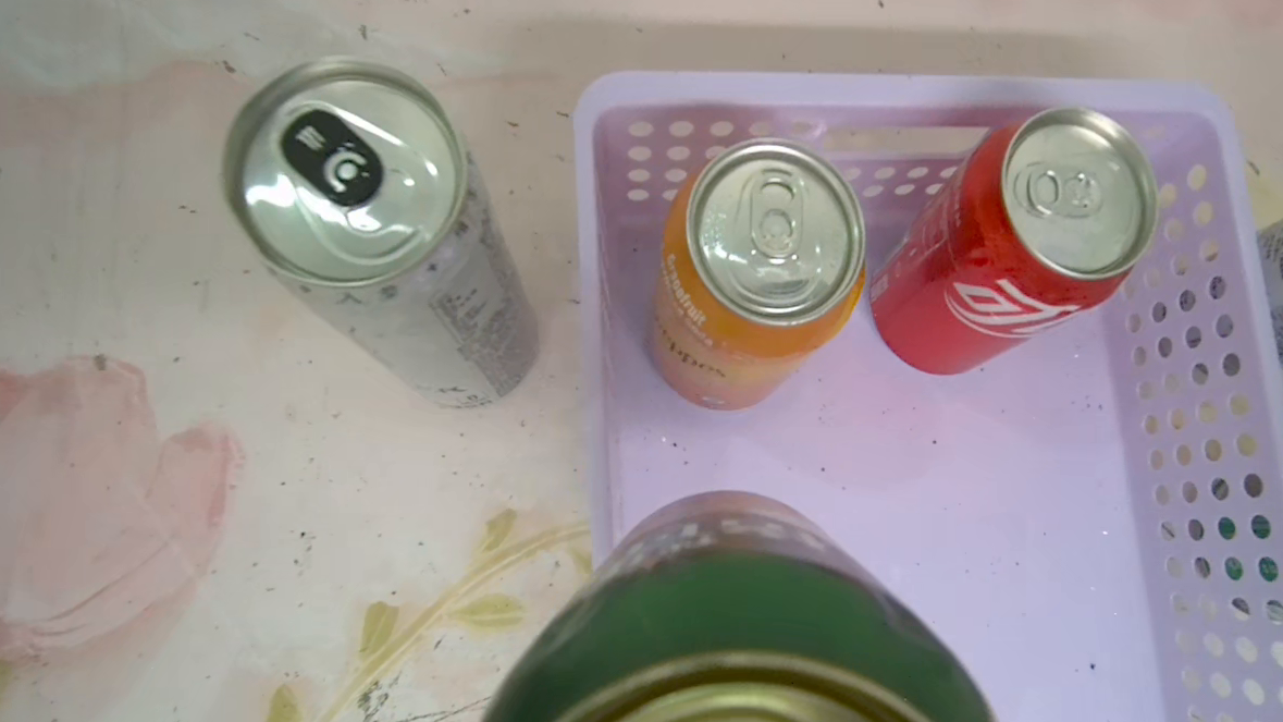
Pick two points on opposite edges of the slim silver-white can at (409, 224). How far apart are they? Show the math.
True span ≈ 4.8 cm
Edge pixels: (298, 294), (480, 181)
Span in the image = √((480 − 298)² + (294 − 181)²) = 214 px
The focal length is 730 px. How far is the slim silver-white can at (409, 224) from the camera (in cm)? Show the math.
Distance from the camera = focal length × true span ÷ span in the image = 730 × 4.8 ÷ 214 = 16.4 cm
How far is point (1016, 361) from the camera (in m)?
0.348
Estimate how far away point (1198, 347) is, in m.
0.302
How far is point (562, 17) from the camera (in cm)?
34.4
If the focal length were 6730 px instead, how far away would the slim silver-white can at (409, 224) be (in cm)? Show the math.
Distance from the camera = focal length × true span ÷ span in the image = 6730 × 4.8 ÷ 214 = 151.0 cm
